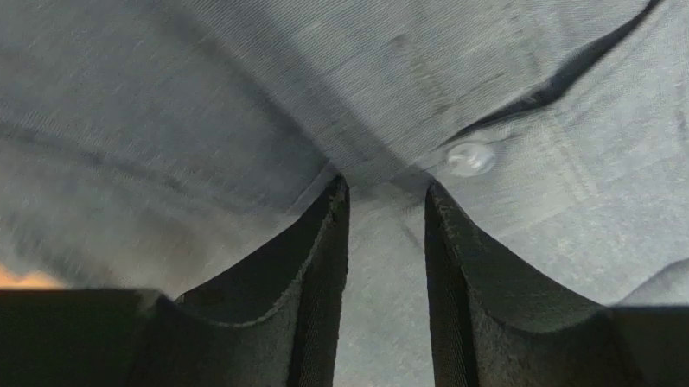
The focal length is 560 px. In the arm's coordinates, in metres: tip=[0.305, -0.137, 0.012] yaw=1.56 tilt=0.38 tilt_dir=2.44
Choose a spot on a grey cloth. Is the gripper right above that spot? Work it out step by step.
Grey cloth: at (183, 6)
Where the gripper would land: (384, 189)
Offset right in the image ≈ -0.041 m
Offset up in the image ≈ 0.057 m
Image right, in the arm's axes = (cos(yaw), sin(yaw)) = (cos(1.56), sin(1.56)) = (0.011, 1.000)
Image up, in the arm's axes = (-sin(yaw), cos(yaw)) = (-1.000, 0.011)
Move = offset right × image right + offset up × image up = -0.041 × (0.011, 1.000) + 0.057 × (-1.000, 0.011) = (-0.057, -0.040) m
Goal = tip + move = (0.305, -0.137) + (-0.057, -0.040) = (0.248, -0.177) m
Length of the move = √((-0.057)² + (-0.040)²) = 0.070 m
Lined up (within 0.02 m)? 0.070 ≥ 0.02, so no
